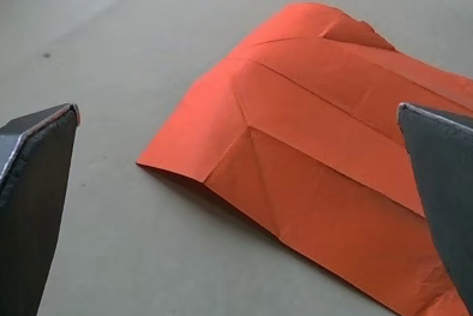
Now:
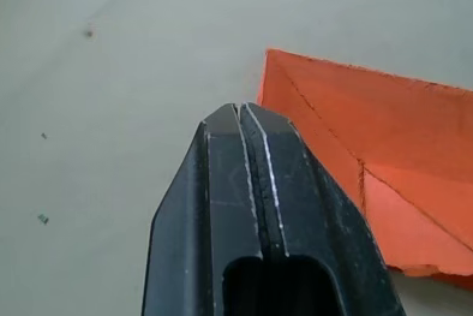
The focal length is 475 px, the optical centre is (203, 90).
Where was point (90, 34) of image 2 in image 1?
[48, 55]
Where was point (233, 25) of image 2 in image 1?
[164, 58]
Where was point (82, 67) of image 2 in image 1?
[37, 78]
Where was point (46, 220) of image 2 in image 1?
out of view
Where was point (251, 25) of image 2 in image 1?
[178, 59]
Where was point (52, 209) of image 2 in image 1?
out of view
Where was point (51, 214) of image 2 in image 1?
out of view
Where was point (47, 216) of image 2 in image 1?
out of view
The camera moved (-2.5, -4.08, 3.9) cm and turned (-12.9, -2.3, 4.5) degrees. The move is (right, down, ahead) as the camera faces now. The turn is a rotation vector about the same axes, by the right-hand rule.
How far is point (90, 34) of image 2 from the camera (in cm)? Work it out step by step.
Same point in image 1: (48, 55)
Lens distortion: small
With the camera's turn undone = (48, 55) rotated by (12.9, 2.3, -4.5) degrees = (57, -43)
Disparity in y = -43 - 34 = -77 px
Pixels from centre = -43 - 90 = -133 px
Depth = (focal length · move down - pixels from centre · move ahead) / disparity = (475 · (-4.08) - (-133) · 3.9) / (-77) = (-1938 - (-518.7)) / (-77) = -1419.3 / (-77) = 18.4 cm
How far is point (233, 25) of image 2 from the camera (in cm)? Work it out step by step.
Same point in image 1: (164, 58)
Lens distortion: small
With the camera's turn undone = (164, 58) rotated by (12.9, 2.3, -4.5) degrees = (175, -50)
Disparity in y = -50 - 25 = -75 px
Pixels from centre = -50 - 90 = -140 px
Depth = (focal length · move down - pixels from centre · move ahead) / disparity = (475 · (-4.08) - (-140) · 3.9) / (-75) = (-1938 - (-546)) / (-75) = -1392 / (-75) = 18.6 cm
